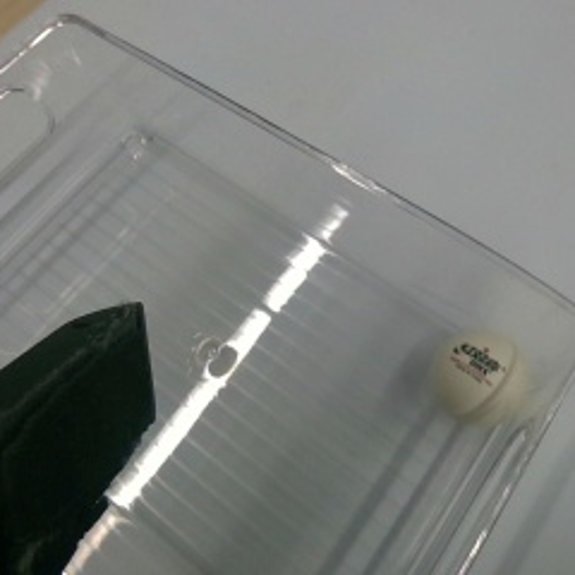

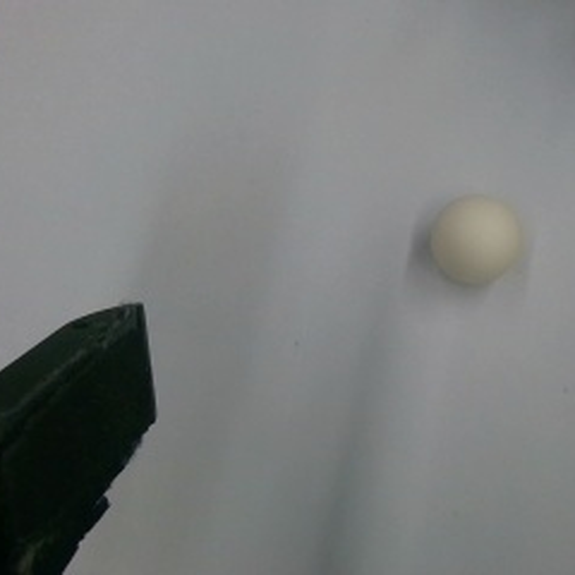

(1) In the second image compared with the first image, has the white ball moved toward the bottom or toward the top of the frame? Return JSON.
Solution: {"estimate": "toward the top"}
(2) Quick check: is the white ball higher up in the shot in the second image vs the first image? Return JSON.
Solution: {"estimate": "yes"}
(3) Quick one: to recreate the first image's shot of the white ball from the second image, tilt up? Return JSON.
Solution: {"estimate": "yes"}
